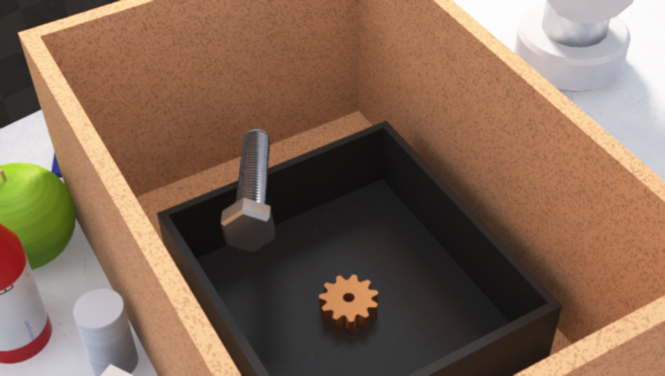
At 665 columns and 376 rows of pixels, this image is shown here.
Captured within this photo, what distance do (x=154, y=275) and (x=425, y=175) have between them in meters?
0.260

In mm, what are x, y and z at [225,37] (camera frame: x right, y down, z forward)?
(-77, -108, 688)

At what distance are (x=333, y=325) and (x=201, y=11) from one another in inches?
9.26

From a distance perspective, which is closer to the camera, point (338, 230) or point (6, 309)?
point (6, 309)

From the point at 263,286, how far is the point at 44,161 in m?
0.231

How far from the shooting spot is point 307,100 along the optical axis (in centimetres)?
77.0

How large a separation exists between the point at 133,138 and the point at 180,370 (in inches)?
9.39

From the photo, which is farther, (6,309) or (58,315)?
(58,315)

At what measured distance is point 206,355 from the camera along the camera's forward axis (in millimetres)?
435

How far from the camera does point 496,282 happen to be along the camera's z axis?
64.1cm

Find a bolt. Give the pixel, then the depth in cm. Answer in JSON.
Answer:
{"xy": [249, 206], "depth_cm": 60.2}

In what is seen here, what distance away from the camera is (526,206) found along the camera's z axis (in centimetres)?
62.3

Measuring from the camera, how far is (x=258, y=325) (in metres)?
0.649

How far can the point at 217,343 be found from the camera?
0.439 meters

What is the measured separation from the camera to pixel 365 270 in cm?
68.1

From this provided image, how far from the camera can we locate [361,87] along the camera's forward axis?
78.6 centimetres

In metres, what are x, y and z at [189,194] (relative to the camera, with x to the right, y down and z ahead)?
(-0.111, 0.005, 0.742)

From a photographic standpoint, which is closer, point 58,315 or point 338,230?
point 58,315

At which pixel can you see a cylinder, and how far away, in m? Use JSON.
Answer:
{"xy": [105, 330], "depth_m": 0.589}
